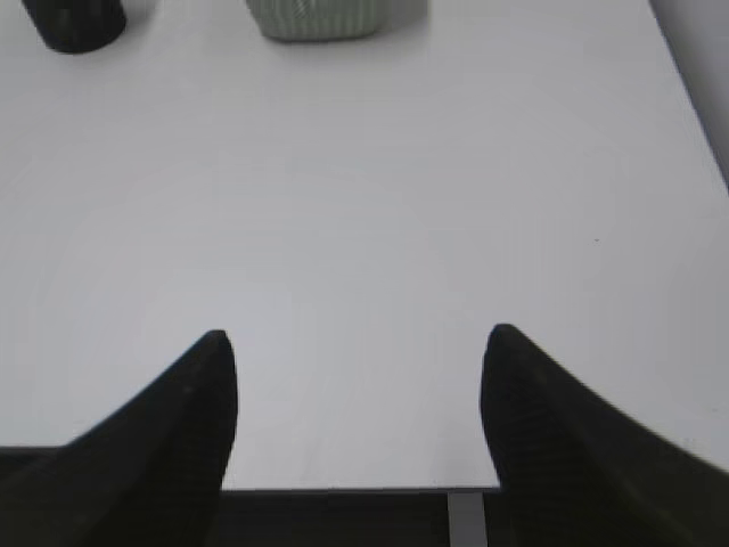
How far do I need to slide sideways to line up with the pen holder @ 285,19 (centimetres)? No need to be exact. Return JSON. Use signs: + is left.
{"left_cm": 6}
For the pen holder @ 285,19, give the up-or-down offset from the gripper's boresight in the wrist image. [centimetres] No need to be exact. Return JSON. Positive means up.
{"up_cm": 5}
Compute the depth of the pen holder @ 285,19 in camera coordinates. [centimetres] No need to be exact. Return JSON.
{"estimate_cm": 49}
